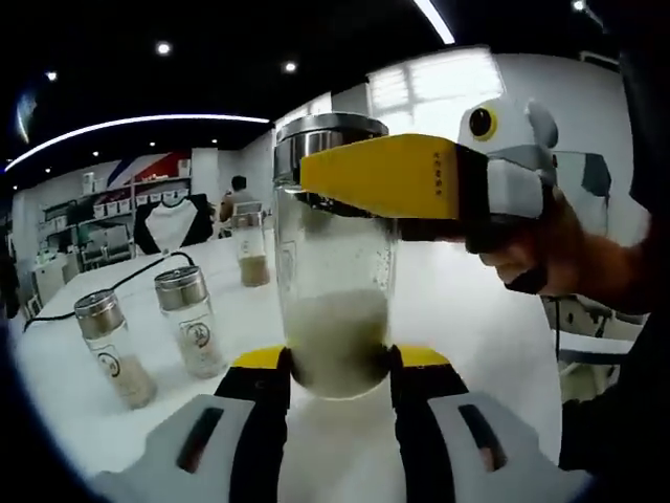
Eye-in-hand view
Operator: Looking at this photo, would you say point <362, 246> is nearer to the camera than point <486, 154>?
a) No
b) Yes
Robot: b
Operator: distance from camera to point <450, 119>?
a) 1.023m
b) 1.772m
Robot: b
Operator: Distance from point <333, 420> to point <486, 154>?
a) 0.199m
b) 0.394m
Robot: a
Operator: Kindly provide the distance between point <299, 393> and point <450, 119>.
a) 9.459m
b) 2.464m
c) 4.828m
Robot: b
Operator: Find the distance between point <299, 393> and the camera.
a) 0.226m
b) 0.134m
Robot: b
Operator: How far apart, point to point, are point <362, 246> and point <459, 340>?
a) 0.098m
b) 0.169m
Robot: b
Operator: Need depth of point <333, 420> from the camera.
a) 0.190m
b) 0.109m
Robot: b
Operator: Figure out whether point <459, 340> or point <508, 225> is nearer the camera.
a) point <459, 340>
b) point <508, 225>
Robot: b
